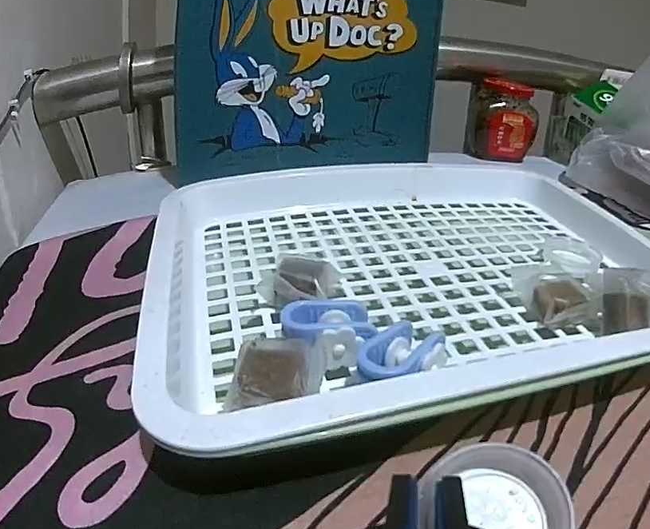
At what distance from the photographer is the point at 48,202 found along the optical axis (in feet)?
1.688

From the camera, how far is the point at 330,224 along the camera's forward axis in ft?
1.147

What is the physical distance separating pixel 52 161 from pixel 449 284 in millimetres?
514

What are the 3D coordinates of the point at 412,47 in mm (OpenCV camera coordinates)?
(77, -223, 460)

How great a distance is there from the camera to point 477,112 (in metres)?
0.575

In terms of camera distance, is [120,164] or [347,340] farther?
[120,164]

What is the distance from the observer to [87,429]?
0.637ft

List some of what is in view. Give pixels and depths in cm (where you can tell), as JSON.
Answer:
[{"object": "blue tote bag", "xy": [313, 45], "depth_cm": 45.3}, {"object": "small clear cup", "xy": [504, 510]}, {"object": "printed table cover", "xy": [34, 462], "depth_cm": 17.6}, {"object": "jar", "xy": [502, 117], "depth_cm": 54.9}]

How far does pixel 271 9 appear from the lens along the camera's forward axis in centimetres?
42.9

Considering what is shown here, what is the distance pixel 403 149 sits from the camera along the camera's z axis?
50.5 cm

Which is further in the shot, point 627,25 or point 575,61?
point 627,25

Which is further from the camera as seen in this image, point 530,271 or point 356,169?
point 356,169

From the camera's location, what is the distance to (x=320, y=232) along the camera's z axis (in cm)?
33.8

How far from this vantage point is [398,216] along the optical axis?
362mm

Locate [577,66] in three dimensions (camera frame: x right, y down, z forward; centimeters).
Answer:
(34.3, -30.6, 60.6)

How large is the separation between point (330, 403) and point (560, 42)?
6.559ft

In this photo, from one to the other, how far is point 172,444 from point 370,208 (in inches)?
10.32

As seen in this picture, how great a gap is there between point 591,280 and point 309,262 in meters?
0.157
